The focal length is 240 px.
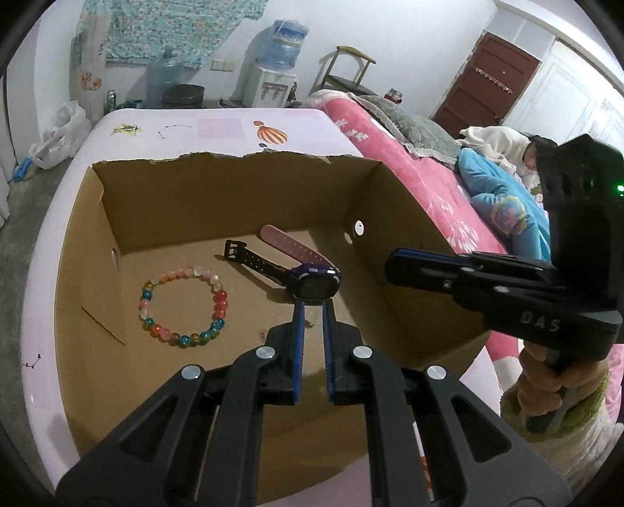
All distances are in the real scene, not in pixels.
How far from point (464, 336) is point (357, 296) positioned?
0.131m

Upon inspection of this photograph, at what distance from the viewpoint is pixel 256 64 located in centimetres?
134.2

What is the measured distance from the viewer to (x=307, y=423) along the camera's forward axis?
0.169 meters

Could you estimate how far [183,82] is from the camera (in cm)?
123.5

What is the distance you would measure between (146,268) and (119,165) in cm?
10.9

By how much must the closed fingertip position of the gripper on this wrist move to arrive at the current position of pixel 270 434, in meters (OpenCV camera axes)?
(-0.036, 0.121, 0.022)

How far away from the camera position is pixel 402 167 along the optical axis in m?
0.474

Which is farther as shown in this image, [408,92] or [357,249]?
[408,92]

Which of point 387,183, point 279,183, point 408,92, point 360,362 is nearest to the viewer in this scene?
point 360,362

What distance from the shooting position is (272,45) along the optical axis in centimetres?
117.9

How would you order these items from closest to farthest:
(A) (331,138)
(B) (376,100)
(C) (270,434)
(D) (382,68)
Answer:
1. (C) (270,434)
2. (A) (331,138)
3. (B) (376,100)
4. (D) (382,68)

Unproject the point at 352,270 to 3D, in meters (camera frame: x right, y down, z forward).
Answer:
(0.048, 0.027, 0.294)

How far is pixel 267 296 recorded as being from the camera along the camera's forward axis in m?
0.232

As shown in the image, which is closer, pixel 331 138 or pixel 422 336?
pixel 422 336

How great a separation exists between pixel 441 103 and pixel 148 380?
350.3cm

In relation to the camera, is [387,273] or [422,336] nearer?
[387,273]

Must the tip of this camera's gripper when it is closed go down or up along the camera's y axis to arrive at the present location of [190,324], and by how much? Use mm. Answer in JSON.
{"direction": "down", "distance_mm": 33}

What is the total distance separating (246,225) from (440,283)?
20.3 cm

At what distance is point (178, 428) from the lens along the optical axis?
0.134 ft

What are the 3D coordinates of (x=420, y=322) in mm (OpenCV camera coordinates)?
(119, 83, 241)

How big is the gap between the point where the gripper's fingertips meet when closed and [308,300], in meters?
0.106

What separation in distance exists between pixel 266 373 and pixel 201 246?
20.1 cm

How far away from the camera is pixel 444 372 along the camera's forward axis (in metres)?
0.062

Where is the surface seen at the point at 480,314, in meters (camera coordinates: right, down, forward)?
(0.155, 0.062, 0.178)

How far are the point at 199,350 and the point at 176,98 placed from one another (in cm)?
145.9

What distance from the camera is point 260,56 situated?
1295 millimetres

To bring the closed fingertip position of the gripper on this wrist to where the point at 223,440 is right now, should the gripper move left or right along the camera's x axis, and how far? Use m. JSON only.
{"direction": "left", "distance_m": 0.022}
